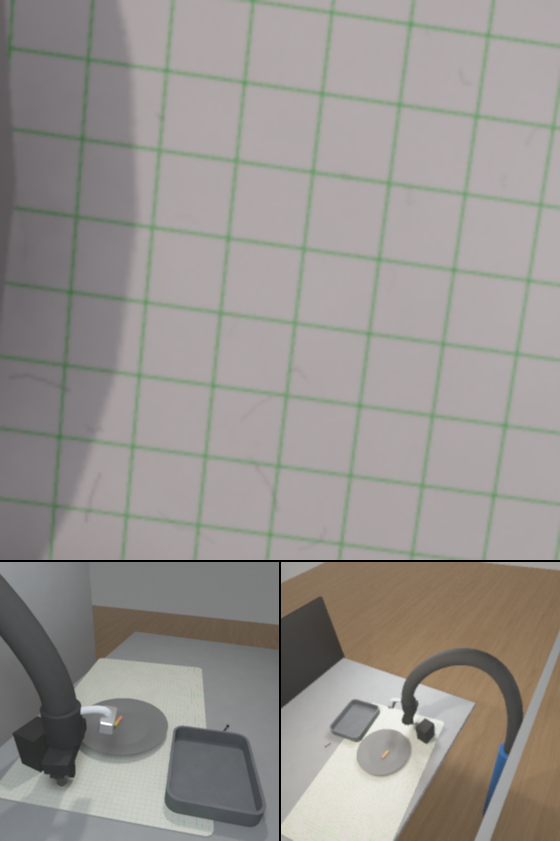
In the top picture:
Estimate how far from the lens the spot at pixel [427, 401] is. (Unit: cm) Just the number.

13.8

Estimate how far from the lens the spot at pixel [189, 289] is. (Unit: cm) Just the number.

14.2

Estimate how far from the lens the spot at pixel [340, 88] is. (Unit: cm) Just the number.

13.6

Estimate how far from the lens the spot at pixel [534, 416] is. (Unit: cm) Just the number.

13.6

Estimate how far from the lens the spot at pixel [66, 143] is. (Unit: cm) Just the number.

14.2

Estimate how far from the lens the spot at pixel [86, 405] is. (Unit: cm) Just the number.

14.5

